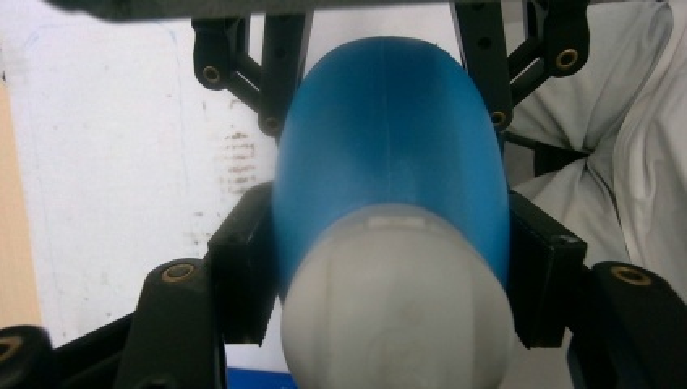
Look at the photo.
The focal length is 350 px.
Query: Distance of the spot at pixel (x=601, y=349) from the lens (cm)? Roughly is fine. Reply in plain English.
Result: From the viewpoint of this photo, the spot at pixel (x=601, y=349) is 6 cm away.
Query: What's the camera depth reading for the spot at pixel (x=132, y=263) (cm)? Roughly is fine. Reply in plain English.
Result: The spot at pixel (x=132, y=263) appears at a camera distance of 39 cm.
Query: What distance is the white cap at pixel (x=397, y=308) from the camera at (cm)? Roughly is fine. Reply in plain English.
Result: The range from the camera to the white cap at pixel (x=397, y=308) is 6 cm.
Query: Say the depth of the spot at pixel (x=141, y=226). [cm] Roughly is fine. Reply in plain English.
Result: The estimated depth of the spot at pixel (x=141, y=226) from the camera is 39 cm.
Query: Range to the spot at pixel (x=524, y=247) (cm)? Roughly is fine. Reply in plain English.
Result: Relative to the camera, the spot at pixel (x=524, y=247) sits at a depth of 8 cm.
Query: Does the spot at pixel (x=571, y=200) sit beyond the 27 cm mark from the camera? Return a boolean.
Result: true
